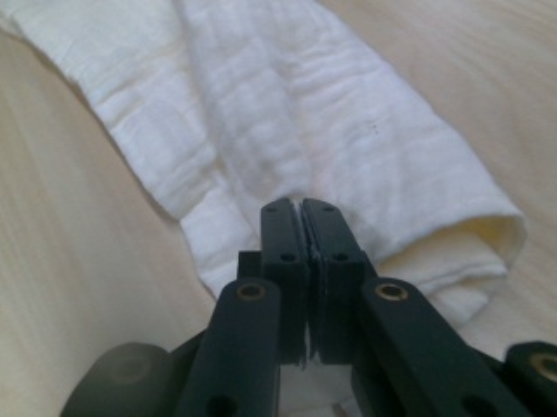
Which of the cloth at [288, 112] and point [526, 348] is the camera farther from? My answer is the cloth at [288, 112].
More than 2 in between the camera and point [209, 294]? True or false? True.
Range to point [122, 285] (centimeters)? 11.9 cm, roughly.
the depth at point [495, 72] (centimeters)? That's 13.5 cm.
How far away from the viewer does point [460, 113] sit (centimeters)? Roughly 12.9 cm.
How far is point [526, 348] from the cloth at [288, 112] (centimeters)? 8.6 cm or so.
